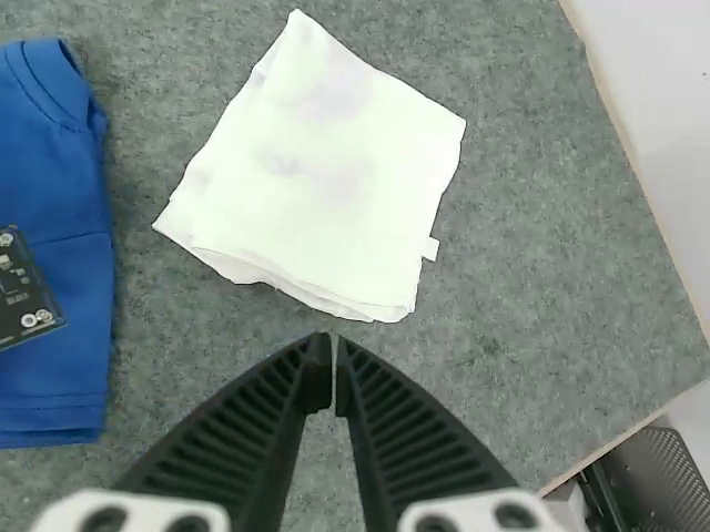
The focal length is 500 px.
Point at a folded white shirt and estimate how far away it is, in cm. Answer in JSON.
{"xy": [322, 176], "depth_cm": 30.7}
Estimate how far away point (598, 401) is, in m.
0.369
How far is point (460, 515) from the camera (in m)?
0.072
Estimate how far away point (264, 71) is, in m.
0.319
